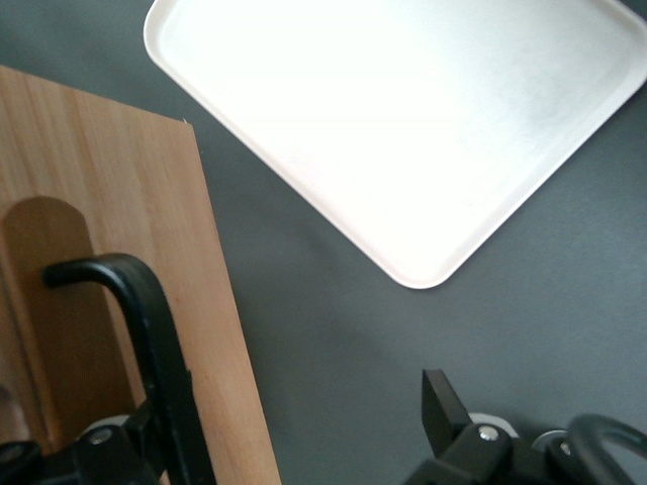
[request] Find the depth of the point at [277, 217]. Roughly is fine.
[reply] About 39 cm
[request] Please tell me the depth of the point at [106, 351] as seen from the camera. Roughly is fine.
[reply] About 14 cm
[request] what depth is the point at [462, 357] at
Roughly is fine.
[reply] About 36 cm
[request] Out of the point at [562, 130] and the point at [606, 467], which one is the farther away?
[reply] The point at [562, 130]
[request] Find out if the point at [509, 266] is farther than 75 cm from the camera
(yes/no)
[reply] No
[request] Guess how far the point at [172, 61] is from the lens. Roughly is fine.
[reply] About 39 cm
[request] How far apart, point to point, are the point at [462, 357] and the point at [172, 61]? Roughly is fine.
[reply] About 41 cm
